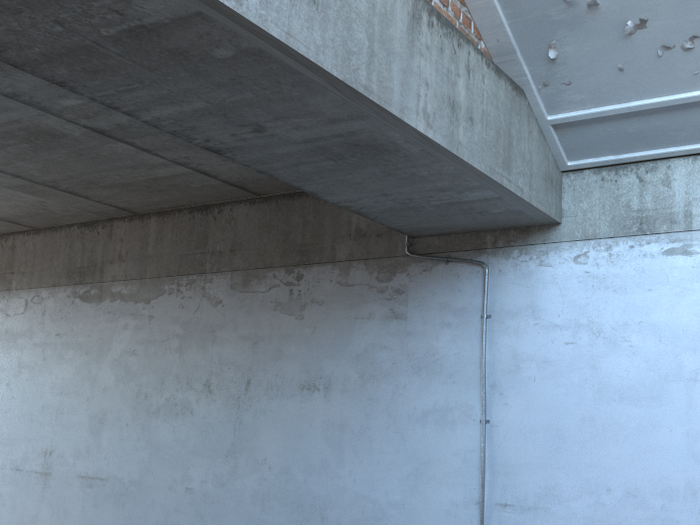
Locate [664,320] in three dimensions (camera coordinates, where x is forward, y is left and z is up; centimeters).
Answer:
(528, -189, -35)

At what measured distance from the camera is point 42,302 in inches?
331

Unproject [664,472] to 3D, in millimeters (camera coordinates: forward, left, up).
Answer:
(5112, -1848, -1235)

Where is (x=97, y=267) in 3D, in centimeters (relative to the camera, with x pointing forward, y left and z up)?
(806, 231, -5)

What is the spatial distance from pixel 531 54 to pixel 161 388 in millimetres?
4140

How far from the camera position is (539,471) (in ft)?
18.1

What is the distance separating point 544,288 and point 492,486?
1334 millimetres

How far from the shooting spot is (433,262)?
20.3 feet

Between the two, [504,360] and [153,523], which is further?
[153,523]

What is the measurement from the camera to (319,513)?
20.7 feet

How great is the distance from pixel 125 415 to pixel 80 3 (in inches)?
202

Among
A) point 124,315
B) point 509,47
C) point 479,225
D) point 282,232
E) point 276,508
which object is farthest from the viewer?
point 124,315

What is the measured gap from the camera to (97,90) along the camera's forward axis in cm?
377

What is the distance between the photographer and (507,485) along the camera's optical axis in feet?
18.4

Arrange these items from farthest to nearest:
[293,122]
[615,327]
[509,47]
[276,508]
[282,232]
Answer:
[282,232] → [276,508] → [615,327] → [509,47] → [293,122]

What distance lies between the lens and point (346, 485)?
6243mm

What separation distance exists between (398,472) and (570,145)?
2.48 m

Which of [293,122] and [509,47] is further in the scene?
[509,47]

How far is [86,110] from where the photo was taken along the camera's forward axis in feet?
17.6

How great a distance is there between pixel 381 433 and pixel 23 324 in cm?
415

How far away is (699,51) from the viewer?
478 centimetres

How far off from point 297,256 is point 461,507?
2303 mm

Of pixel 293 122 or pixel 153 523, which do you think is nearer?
pixel 293 122
